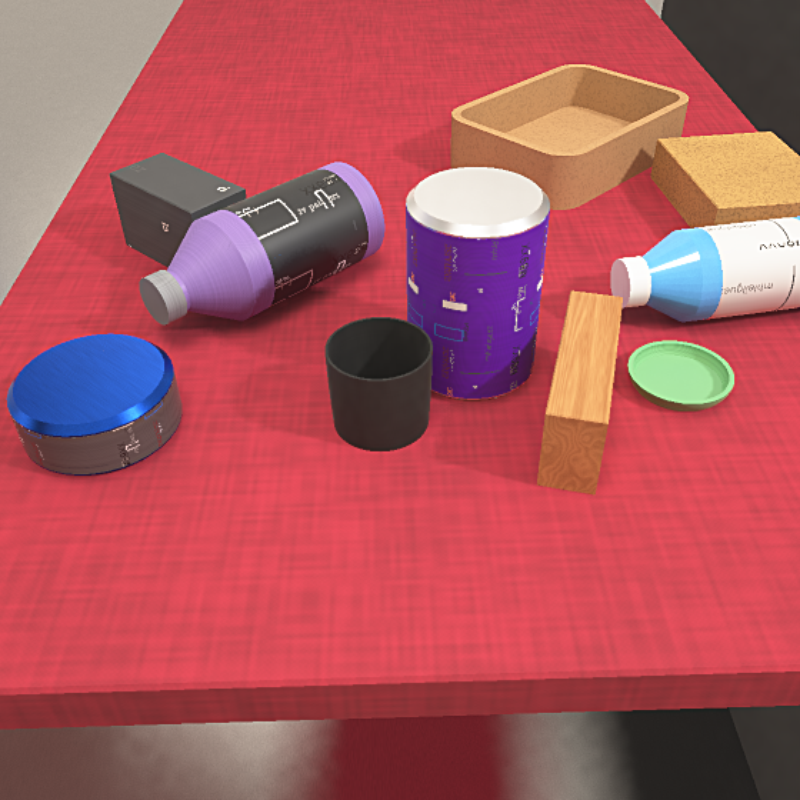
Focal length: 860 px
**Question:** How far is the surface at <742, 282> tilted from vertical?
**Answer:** ~18 deg

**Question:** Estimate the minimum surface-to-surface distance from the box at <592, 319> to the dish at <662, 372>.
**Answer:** ~0.009 meters

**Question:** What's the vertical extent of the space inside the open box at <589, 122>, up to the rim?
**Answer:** ~0.036 meters

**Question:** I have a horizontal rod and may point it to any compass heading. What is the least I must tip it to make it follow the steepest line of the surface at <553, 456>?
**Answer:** ~90 deg

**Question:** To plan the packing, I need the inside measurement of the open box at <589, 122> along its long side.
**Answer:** ~0.164 meters

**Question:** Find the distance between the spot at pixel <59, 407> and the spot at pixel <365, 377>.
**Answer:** ~0.162 meters

